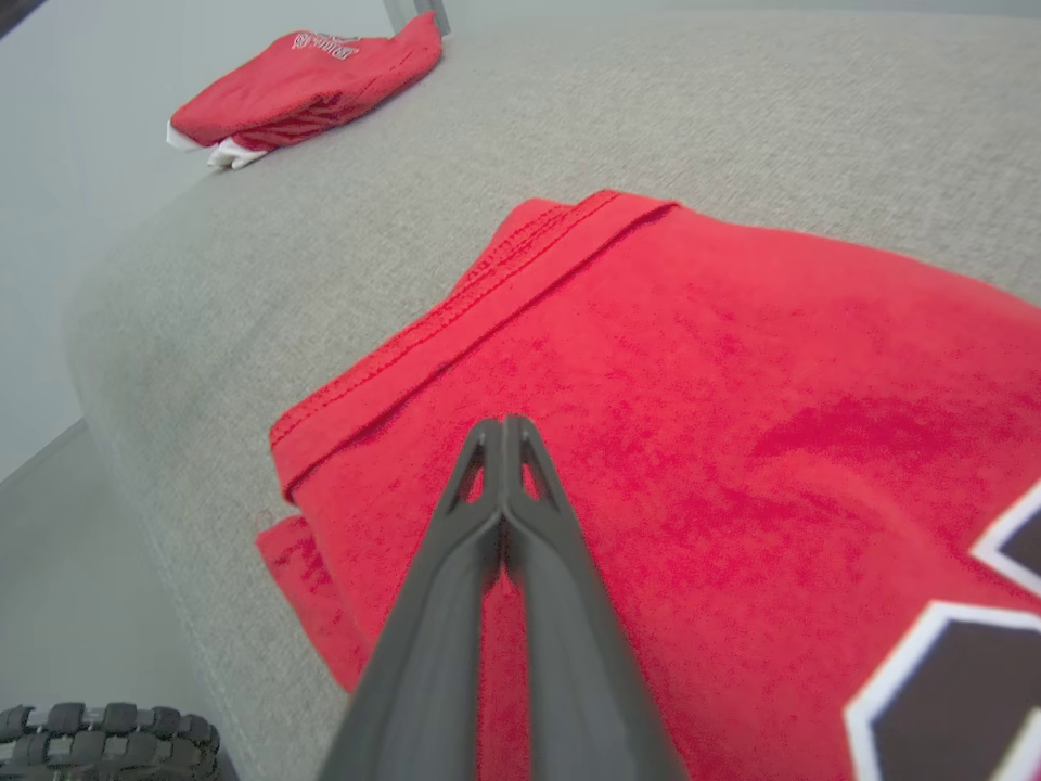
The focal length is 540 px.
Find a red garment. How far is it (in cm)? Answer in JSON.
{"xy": [322, 77], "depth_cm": 41.6}
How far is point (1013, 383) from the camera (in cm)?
9.5
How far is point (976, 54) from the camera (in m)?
0.221
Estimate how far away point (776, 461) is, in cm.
10.6
